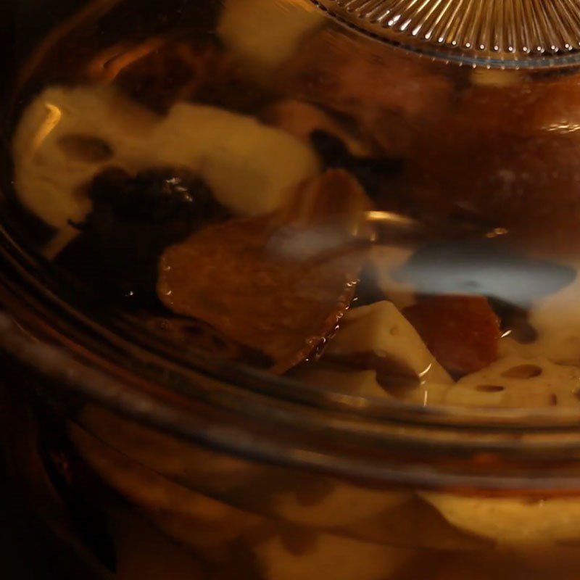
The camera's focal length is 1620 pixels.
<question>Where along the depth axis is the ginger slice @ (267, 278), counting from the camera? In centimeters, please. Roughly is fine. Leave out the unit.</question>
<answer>36</answer>
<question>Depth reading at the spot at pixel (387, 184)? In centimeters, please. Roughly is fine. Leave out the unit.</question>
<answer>38</answer>
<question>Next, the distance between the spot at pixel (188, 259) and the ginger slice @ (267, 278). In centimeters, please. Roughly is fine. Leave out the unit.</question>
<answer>2</answer>
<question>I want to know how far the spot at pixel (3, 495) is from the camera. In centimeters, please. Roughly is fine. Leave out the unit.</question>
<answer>43</answer>
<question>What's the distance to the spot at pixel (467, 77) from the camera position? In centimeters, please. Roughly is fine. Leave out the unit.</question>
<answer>39</answer>
